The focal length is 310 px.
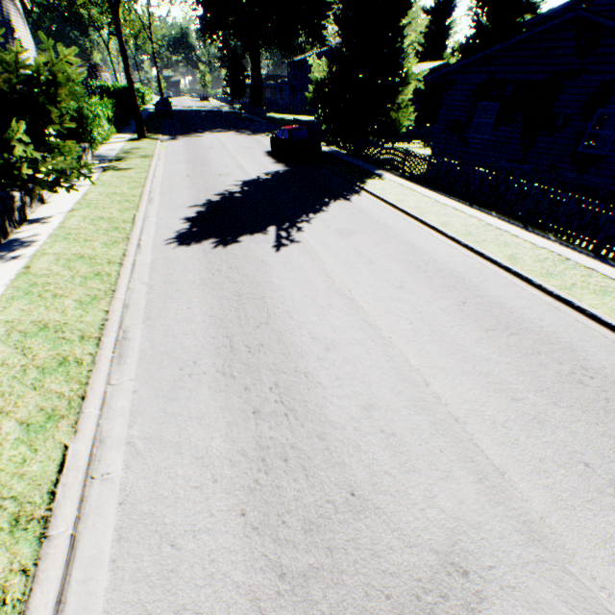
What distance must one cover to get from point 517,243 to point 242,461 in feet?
31.6

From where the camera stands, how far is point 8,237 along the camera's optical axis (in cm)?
770

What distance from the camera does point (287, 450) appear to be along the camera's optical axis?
3617 mm

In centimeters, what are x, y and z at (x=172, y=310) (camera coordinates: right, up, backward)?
(-252, -6, -574)

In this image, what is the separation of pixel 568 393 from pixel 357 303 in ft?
11.7

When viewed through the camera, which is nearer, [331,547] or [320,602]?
[320,602]

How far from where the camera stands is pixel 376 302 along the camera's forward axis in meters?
6.30

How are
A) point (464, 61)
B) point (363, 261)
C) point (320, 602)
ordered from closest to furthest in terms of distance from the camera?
point (320, 602) → point (363, 261) → point (464, 61)

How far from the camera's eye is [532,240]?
937 cm

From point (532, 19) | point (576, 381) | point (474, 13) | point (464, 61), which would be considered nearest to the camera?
point (576, 381)

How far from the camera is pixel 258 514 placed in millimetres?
3057

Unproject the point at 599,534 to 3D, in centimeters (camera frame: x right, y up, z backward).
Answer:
(290, -226, -305)

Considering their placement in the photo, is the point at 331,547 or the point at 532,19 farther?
the point at 532,19

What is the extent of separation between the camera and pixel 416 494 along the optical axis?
10.8 ft

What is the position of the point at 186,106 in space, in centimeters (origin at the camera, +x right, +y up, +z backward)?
(-2381, 3975, -6072)

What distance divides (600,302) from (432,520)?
255 inches

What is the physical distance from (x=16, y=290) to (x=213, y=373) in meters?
4.51

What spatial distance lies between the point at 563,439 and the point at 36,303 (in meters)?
8.49

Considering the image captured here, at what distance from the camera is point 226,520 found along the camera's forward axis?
3.00 metres

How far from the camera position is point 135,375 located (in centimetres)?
444

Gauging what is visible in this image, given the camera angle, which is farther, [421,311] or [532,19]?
[532,19]

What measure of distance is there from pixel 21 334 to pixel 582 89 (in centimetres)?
2033

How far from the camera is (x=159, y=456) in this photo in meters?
3.49
